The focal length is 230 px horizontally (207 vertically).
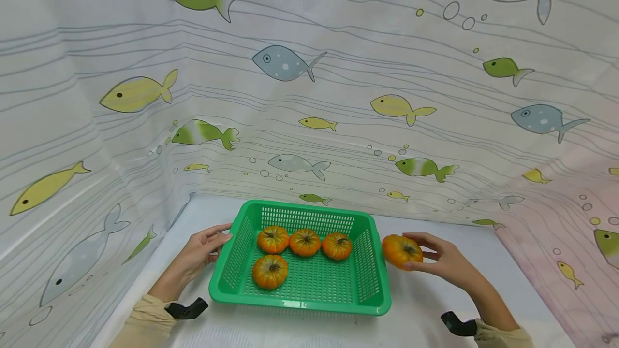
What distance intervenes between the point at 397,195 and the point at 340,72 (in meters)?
0.424

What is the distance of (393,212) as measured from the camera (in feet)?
2.427

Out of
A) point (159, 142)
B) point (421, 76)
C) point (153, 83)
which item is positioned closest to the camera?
point (153, 83)

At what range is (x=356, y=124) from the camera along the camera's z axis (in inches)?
21.28

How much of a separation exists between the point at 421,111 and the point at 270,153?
15.16 inches

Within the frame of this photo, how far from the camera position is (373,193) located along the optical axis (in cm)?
68.1

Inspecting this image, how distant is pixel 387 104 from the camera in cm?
50.8

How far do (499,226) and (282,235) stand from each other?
0.736 m

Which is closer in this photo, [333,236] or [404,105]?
[404,105]

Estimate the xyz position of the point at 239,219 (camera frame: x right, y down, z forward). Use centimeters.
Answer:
(-17.5, 11.8, 53.3)

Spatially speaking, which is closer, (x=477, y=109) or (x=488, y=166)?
(x=477, y=109)

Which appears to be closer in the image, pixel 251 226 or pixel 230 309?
pixel 230 309

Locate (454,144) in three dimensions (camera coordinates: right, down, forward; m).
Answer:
(0.350, -0.083, 0.566)

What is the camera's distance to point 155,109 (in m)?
0.372

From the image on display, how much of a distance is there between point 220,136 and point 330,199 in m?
0.371

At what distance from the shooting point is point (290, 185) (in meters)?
0.675

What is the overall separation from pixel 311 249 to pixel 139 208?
0.382 meters

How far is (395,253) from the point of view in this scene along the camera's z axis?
46.4cm

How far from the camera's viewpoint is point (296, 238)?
576 mm

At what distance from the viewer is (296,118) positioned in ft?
1.732

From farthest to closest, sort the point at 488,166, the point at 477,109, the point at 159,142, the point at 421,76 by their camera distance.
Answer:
the point at 488,166 > the point at 477,109 > the point at 421,76 > the point at 159,142

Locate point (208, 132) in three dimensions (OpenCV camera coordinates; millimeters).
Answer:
(-249, -110, 535)

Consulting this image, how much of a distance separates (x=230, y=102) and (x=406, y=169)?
1.580ft
